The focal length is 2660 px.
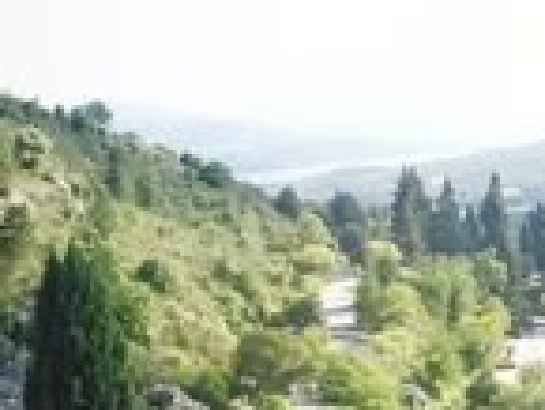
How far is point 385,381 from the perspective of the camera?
68287 mm

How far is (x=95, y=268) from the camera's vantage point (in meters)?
35.4

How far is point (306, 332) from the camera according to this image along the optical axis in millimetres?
76506

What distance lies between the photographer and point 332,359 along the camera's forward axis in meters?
67.8

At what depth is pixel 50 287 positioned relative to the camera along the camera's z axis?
115 ft

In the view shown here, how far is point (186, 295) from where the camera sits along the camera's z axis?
244ft
